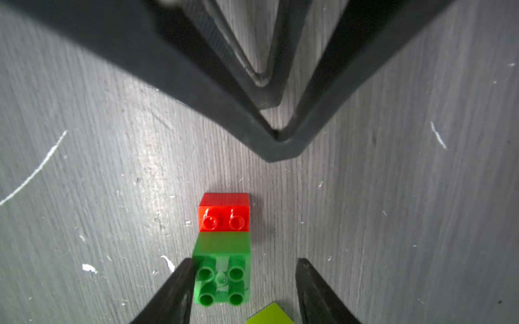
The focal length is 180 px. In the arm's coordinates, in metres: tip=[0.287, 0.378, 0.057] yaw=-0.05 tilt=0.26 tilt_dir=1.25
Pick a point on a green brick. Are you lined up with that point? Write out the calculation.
Green brick: at (222, 249)
Spot straight below the gripper: (251, 262)
Gap right in the picture ≈ -0.015 m
Gap up in the picture ≈ 0.006 m
Picture right, in the arm's axes = (cos(yaw), sin(yaw)) = (cos(-0.05), sin(-0.05)) = (0.999, -0.050)
Picture up, in the arm's axes = (-sin(yaw), cos(yaw)) = (0.050, 0.999)
Move = gap right · picture right + gap up · picture up = -0.015 · (0.999, -0.050) + 0.006 · (0.050, 0.999) = (-0.015, 0.007) m
Target = tip + move = (0.287, 0.378) + (-0.015, 0.007) = (0.272, 0.385) m
Length of the move = √((-0.015)² + 0.007²) = 0.017 m
Lined up (within 0.02 m)? 0.017 < 0.02, so yes
